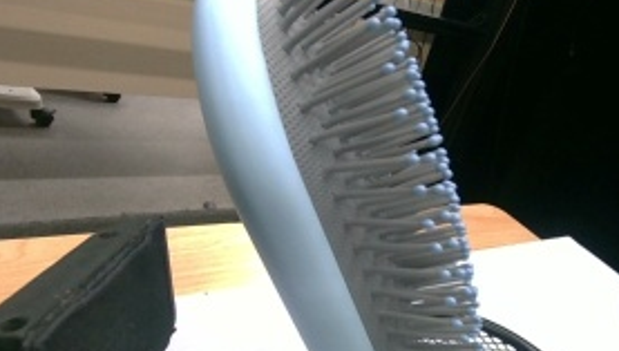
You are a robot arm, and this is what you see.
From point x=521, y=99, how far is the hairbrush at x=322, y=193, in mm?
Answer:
1427
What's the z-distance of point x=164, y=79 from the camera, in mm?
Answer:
1317
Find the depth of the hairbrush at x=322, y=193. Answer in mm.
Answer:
88
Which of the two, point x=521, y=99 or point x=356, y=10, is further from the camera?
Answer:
point x=521, y=99
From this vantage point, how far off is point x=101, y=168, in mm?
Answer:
1538
